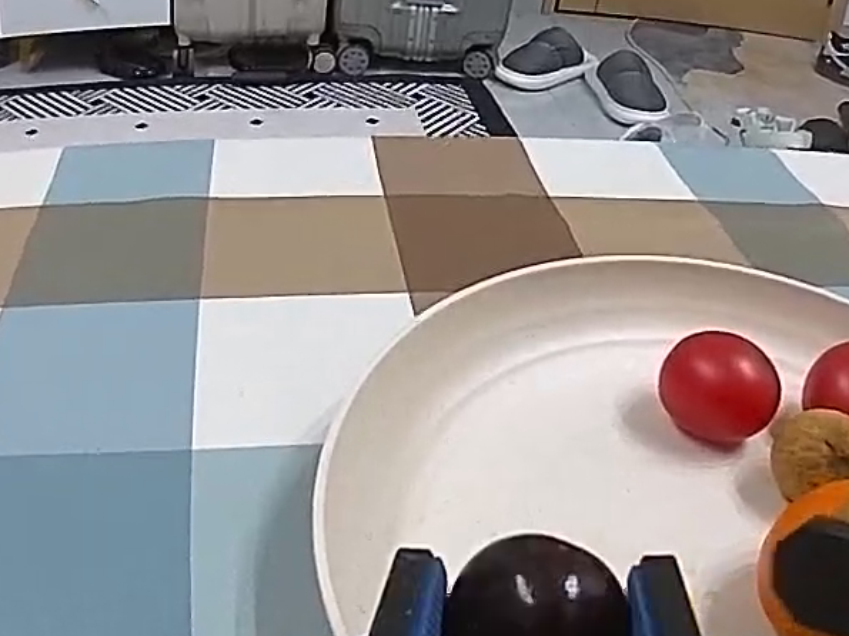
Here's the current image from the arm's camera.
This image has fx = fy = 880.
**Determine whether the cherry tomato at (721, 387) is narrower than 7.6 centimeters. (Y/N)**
Y

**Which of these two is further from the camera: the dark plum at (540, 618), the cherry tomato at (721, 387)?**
cherry tomato

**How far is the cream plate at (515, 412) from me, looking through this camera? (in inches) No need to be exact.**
9

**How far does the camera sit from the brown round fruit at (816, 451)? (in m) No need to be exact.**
0.20

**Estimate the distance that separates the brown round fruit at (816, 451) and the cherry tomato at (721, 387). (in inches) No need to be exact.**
1

